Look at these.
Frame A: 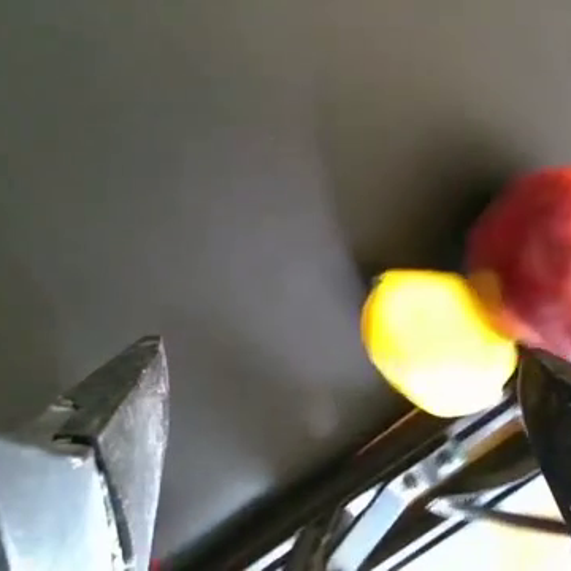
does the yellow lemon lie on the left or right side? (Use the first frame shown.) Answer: right
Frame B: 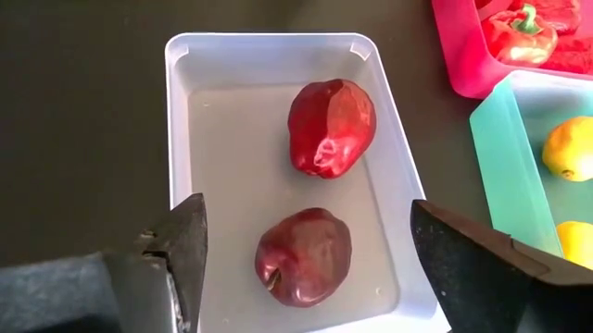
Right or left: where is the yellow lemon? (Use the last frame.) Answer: right
